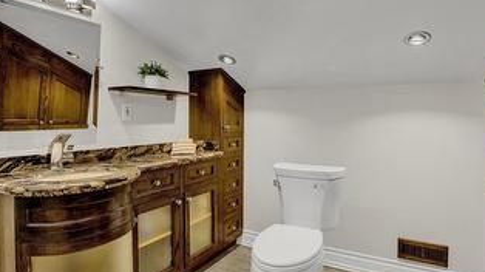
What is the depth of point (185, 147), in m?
2.408
